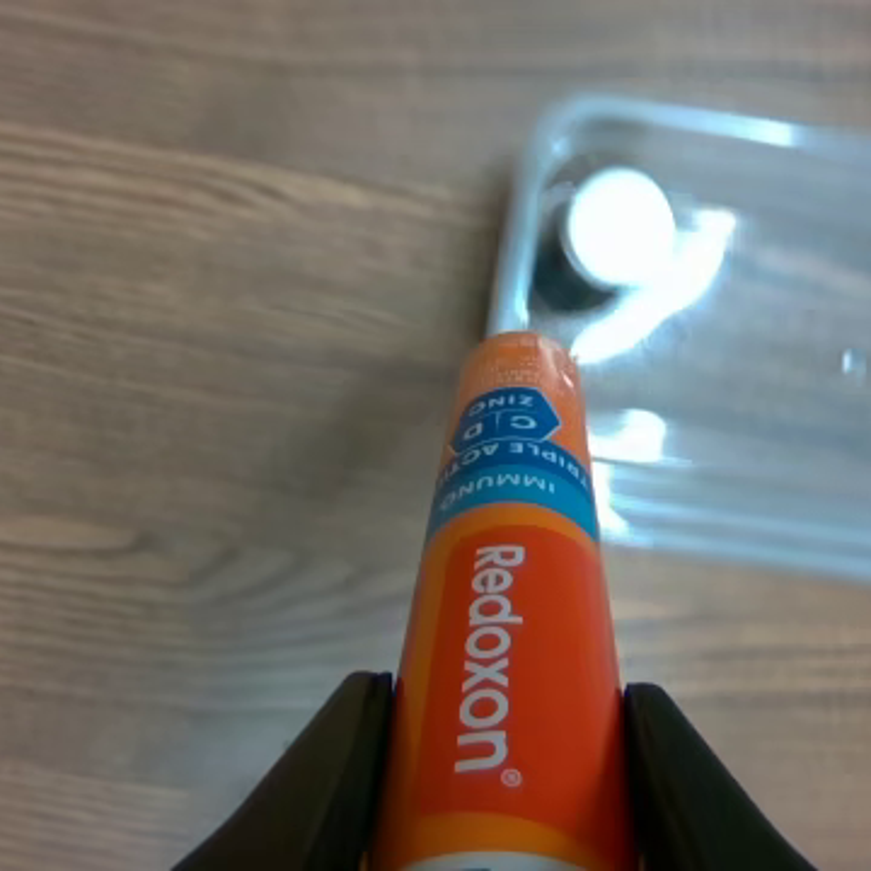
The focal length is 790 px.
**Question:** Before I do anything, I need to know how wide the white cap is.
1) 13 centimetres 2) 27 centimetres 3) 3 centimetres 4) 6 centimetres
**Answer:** 3)

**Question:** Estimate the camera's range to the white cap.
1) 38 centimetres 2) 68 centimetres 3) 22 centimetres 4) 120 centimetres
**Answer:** 3)

